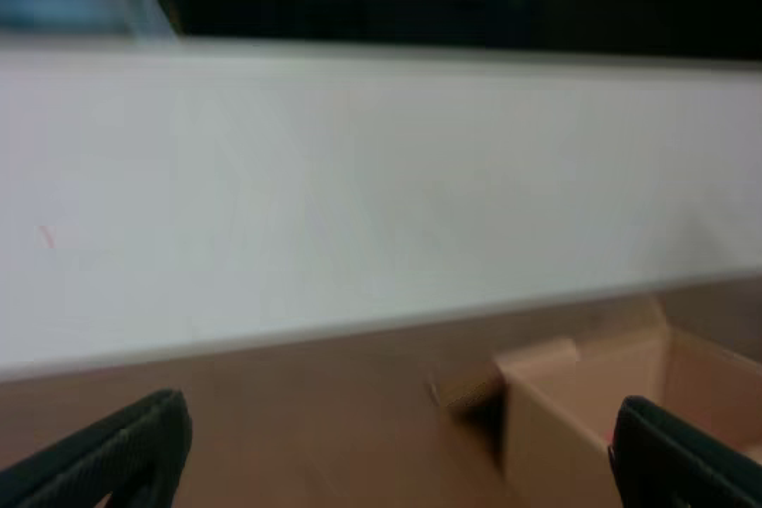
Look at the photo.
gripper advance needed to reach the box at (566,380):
238 millimeters
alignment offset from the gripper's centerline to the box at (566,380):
right by 146 millimeters / down by 200 millimeters
